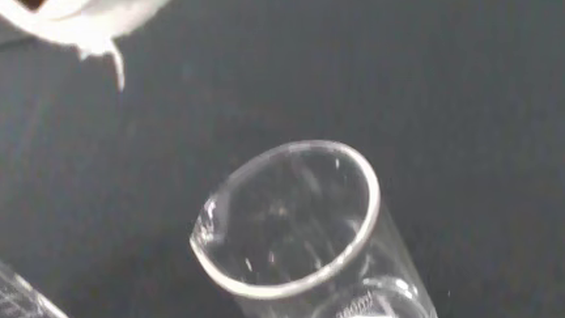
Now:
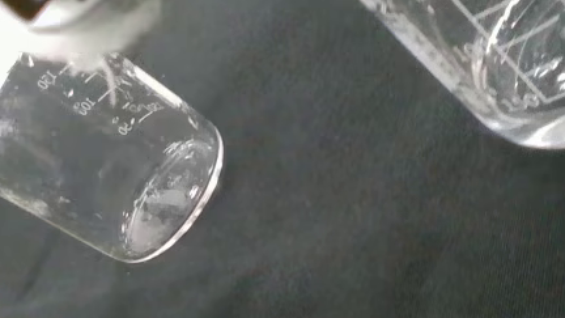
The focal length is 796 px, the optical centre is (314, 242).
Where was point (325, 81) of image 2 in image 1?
[180, 317]
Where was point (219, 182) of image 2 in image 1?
out of view
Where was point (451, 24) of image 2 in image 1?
out of view
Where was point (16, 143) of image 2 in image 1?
out of view
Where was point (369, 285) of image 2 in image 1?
out of view
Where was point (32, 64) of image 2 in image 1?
out of view
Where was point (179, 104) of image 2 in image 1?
out of view
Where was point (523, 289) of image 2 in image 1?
out of view
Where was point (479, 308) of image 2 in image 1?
out of view
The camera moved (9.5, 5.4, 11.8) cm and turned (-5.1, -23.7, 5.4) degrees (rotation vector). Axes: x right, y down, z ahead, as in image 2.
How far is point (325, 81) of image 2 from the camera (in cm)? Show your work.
In image 1: (180, 317)
Lens distortion: small
Corrected for the turn = (180, 317) rotated by (5.1, 23.7, -5.4) degrees = (519, 242)
Disparity in x = 519 - 325 = 194 px
Pixels from centre = 519 - 314 = 205 px
Depth = (focal length * move right - pixels from centre * move ahead) / disparity = (796 * 9.5 - 205 * 11.8) / 194 = (7562 - 2419) / 194 = 5143 / 194 = 26.5 cm
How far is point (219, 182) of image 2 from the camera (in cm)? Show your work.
In image 1: out of view, so can't triangulate
Estimated depth: about 28.0 cm
